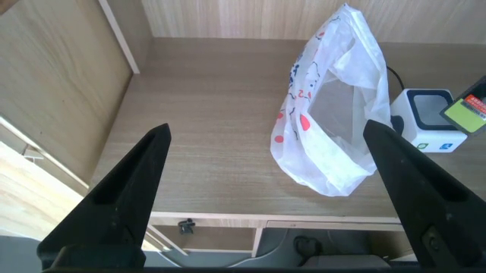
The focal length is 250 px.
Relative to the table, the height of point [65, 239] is thirty-three centimetres.
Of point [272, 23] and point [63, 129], point [272, 23] is lower.
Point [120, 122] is zero centimetres above the table.
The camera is forty centimetres above the table.
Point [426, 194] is thirty-two centimetres above the table.
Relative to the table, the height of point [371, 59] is eight centimetres.
